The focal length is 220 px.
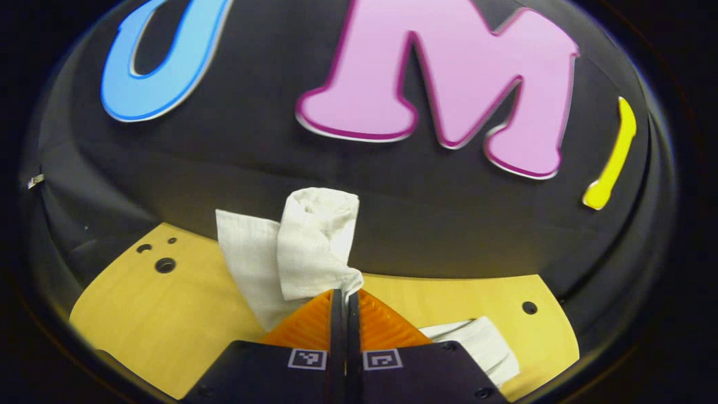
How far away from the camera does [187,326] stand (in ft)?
0.698

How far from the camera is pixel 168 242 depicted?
1.224 ft

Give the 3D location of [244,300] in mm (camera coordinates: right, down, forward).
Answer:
(-199, 201, 311)

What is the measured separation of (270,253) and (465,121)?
0.220m

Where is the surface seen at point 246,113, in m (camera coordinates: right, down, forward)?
(-0.119, -0.108, 0.195)

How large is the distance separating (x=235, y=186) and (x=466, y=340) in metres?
0.473

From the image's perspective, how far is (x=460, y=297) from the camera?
389 millimetres

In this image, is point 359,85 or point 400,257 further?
point 400,257

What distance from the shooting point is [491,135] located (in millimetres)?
190

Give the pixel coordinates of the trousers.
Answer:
(480,344)

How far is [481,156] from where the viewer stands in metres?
0.210

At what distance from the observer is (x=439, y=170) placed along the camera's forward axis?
227mm

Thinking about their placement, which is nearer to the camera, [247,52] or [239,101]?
[247,52]

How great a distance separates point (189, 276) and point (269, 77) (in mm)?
425

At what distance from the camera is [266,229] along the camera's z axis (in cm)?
15.6

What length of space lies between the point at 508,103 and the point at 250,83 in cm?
26.5

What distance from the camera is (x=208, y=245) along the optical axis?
0.415 m

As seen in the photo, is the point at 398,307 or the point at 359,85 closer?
the point at 359,85
